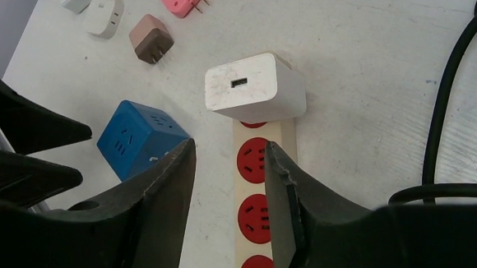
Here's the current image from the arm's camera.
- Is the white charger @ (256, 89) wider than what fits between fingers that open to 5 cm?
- Yes.
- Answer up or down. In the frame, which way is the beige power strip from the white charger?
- Down.
